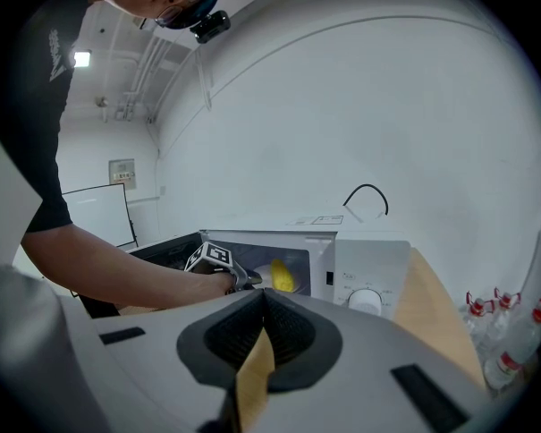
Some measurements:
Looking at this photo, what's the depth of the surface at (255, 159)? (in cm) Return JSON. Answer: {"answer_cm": 82.1}
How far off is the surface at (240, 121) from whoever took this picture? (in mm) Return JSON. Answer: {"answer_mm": 820}
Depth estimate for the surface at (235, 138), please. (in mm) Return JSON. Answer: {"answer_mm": 872}
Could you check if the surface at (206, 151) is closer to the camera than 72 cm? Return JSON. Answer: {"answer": false}
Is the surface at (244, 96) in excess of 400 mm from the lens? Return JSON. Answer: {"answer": true}
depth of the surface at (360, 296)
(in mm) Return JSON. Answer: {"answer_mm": 124}
